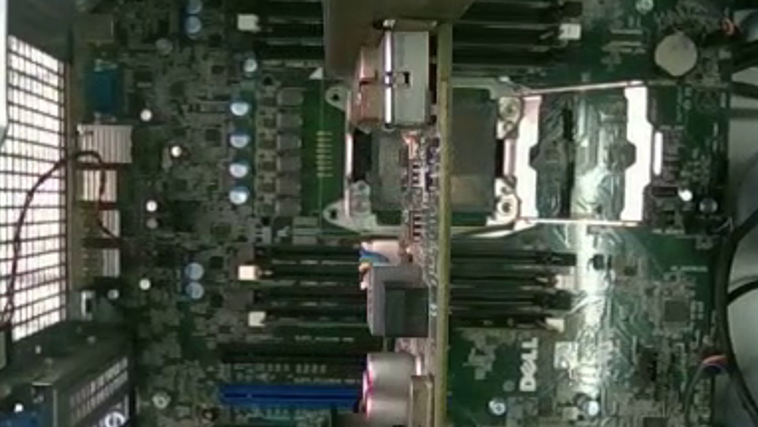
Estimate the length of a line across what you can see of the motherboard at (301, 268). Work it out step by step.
Real size ≈ 29.8 cm
Edge pixels: (79, 271), (706, 265)
Size in pixels = √((706 - 79)² + (271 - 265)²) = 627 px
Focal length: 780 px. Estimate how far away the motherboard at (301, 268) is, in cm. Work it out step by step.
Distance = focal length · real size / size in pixels = 780 · 29.8 / 627 = 37.1 cm
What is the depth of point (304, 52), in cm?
36.7
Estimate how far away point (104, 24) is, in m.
0.344
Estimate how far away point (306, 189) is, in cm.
37.3
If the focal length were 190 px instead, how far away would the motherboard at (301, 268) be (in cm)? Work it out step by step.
Distance = focal length · real size / size in pixels = 190 · 29.8 / 627 = 9.0 cm
